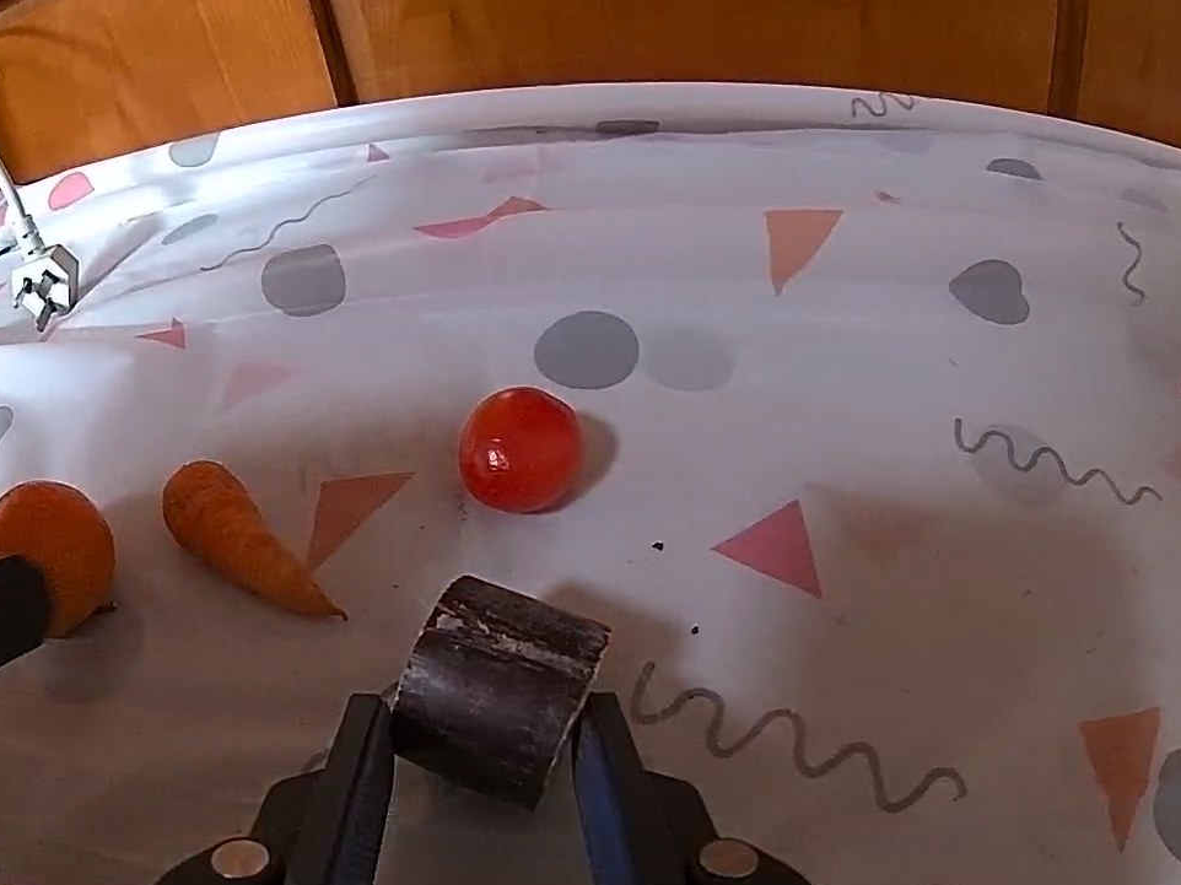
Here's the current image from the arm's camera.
Nudging the patterned cloth located at (1019, 528) so it sits nearer the image's vertical centre line means moving it which way, right or left?
1. left 2. right
1.
If the tomato located at (521, 446) slid steadily rightward across the picture while the orange located at (50, 523) stayed put, would their side-to-side gap shrink at first?
1. no 2. yes
1.
Suppose I rotate this shot 90° clockwise to make it portrait. Will the tomato located at (521, 446) sit lower or higher in the frame than the carrot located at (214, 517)?
1. lower 2. higher
1.
